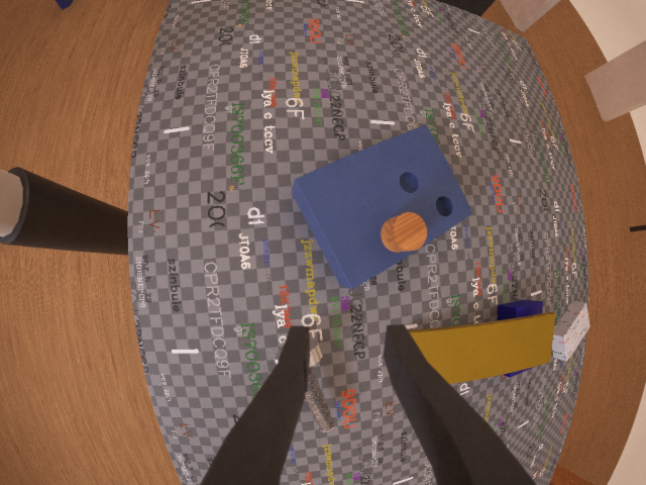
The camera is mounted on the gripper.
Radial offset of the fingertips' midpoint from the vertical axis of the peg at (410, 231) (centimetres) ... 8
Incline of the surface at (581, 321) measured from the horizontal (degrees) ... 1
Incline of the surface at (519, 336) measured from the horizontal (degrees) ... 14
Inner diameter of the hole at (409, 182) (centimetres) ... 2
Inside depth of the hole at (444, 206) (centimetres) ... 1
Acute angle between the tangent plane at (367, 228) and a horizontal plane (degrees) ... 0
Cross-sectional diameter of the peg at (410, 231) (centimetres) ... 3
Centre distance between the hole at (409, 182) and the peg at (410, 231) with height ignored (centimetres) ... 5
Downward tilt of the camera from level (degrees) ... 79
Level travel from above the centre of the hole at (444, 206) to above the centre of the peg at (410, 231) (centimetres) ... 5
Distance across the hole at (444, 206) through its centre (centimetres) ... 2
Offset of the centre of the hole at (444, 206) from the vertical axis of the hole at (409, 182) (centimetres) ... 4
